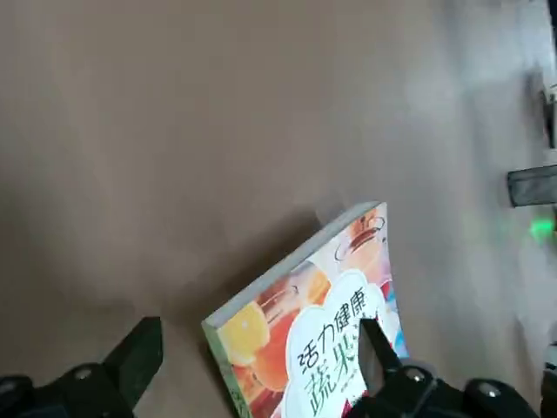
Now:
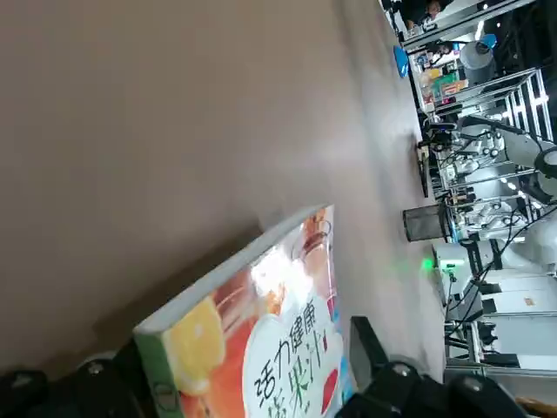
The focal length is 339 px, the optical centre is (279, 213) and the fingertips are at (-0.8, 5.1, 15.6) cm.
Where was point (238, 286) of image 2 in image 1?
[279, 289]
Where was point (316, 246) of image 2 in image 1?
[366, 241]
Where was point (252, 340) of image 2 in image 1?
[294, 327]
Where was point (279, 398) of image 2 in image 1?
[323, 367]
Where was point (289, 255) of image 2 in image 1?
[332, 256]
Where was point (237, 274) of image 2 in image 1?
[277, 281]
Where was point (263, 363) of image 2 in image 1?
[306, 342]
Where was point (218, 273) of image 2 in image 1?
[261, 282]
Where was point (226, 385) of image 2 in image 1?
[270, 359]
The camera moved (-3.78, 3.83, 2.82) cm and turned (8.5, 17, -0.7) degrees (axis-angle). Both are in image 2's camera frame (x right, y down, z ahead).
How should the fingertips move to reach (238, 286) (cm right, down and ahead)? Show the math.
Match in image 1: (279, 289)
Lens distortion: small
Without the rotation = (279, 289) rotated by (-8.5, -17, 0.7) degrees = (171, 349)
Shift in x = 171 - 238 = -67 px
Pixels from centre = 171 - 279 = -108 px
Depth = (focal length * move right - pixels from centre * move ahead) / shift = (339 * (-3.78) - (-108) * 2.82) / (-67) = (-1281.42 - (-304.56)) / (-67) = -976.86 / (-67) = 14.6 cm
Right of the camera = (x - centre x) * depth / focal length = (238 - 279) * 14.6 / 339 = -1.8 cm
Down from the camera = (y - centre y) * depth / focal length = (286 - 213) * 14.6 / 339 = 3.1 cm
From the fingertips = (right, down, depth) - fingertips = (-1.8, 3.1, 14.6) - (-0.8, 5.1, 15.6) = (-1.0, -2.0, -1.0) cm
Between the fingers? no
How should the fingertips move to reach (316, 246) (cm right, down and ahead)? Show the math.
Match in image 1: (366, 241)
Lens distortion: small
Without the rotation = (366, 241) rotated by (-8.5, -17, 0.7) degrees = (264, 292)
Shift in x = 264 - 316 = -52 px
Pixels from centre = 264 - 279 = -15 px
Depth = (focal length * move right - pixels from centre * move ahead) / shift = (339 * (-3.78) - (-15) * 2.82) / (-52) = (-1281.42 - (-42.3)) / (-52) = -1239.12 / (-52) = 23.8 cm
Right of the camera = (x - centre x) * depth / focal length = (316 - 279) * 23.8 / 339 = 2.6 cm
Down from the camera = (y - centre y) * depth / focal length = (246 - 213) * 23.8 / 339 = 2.3 cm
From the fingertips = (right, down, depth) - fingertips = (2.6, 2.3, 23.8) - (-0.8, 5.1, 15.6) = (3.4, -2.8, 8.2) cm
Between the fingers? no
